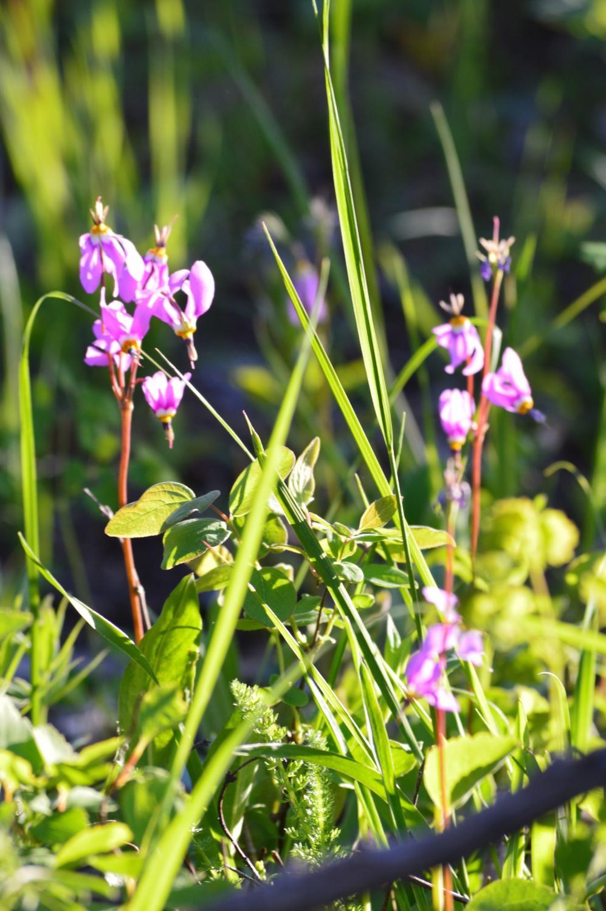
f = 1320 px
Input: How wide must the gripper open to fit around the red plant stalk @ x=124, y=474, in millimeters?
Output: The breadth of the red plant stalk @ x=124, y=474 is about 3 mm.
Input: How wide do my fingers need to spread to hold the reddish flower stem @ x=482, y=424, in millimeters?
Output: For the reddish flower stem @ x=482, y=424, the width is 3 mm.
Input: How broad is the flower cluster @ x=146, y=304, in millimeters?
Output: From the image, the width of the flower cluster @ x=146, y=304 is estimated at 40 mm.
